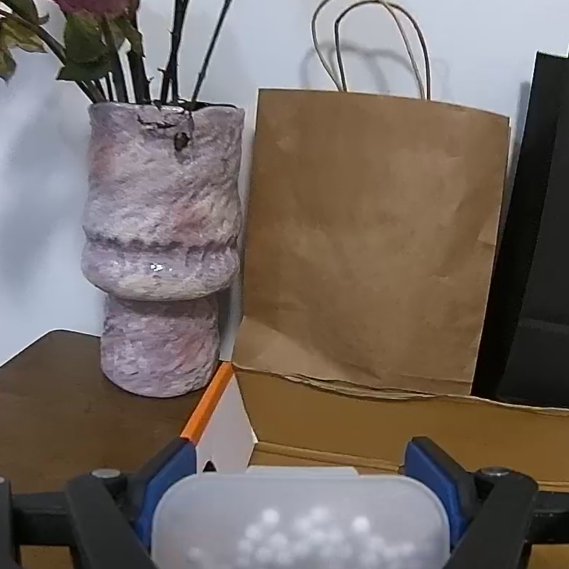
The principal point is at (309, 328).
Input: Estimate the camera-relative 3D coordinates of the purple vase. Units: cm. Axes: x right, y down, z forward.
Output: [-10.1, -8.1, 37.4]
